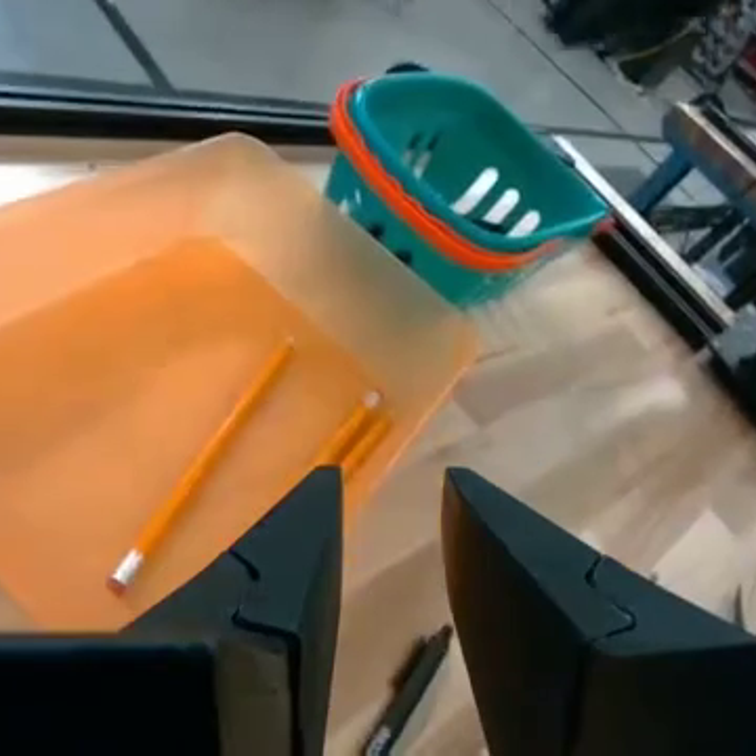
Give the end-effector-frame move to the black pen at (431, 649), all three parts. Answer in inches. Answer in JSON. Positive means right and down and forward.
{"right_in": 1.2, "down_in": 6.6, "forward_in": 6.1}
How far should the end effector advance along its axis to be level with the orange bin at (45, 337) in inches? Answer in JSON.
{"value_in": 8.3}
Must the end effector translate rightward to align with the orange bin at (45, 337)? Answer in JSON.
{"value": false}
